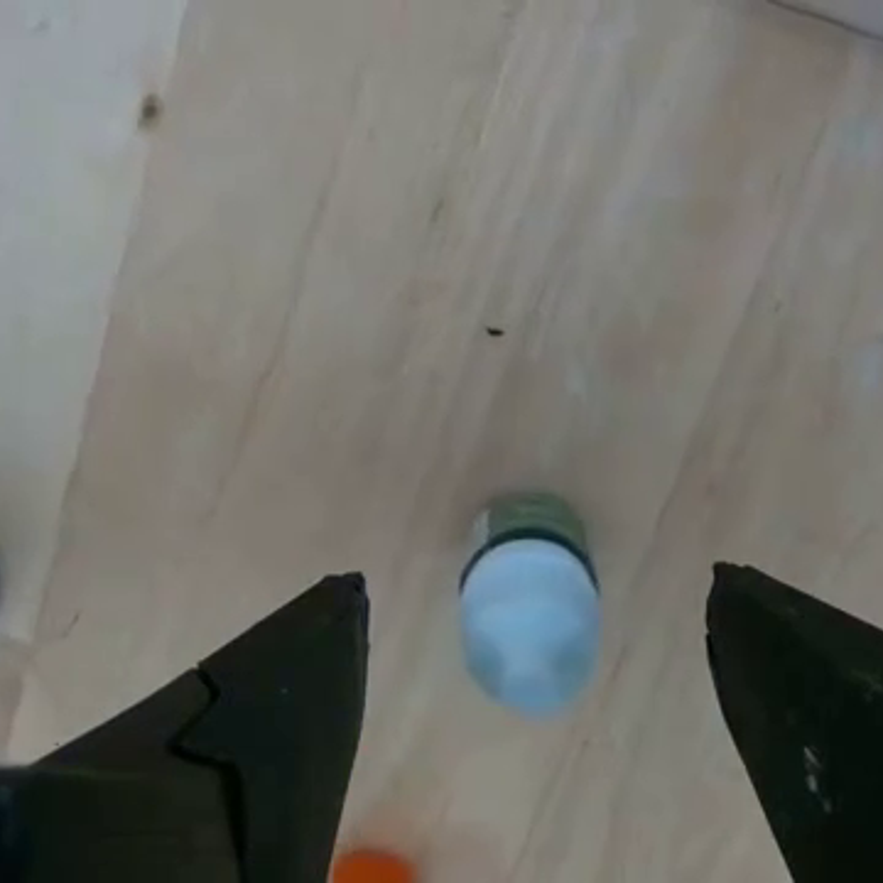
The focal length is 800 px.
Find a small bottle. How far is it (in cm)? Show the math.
Pixel: (528, 602)
Endpoints: (462, 603), (599, 603)
Size in the image = 599 − 462 = 137 px
Actual size ≈ 1.7 cm
Distance = focal length × actual size / size in the image = 800 × 1.7 / 137 = 9.9 cm
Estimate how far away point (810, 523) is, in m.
0.12
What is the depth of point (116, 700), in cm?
13.8
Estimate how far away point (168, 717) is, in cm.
6.5
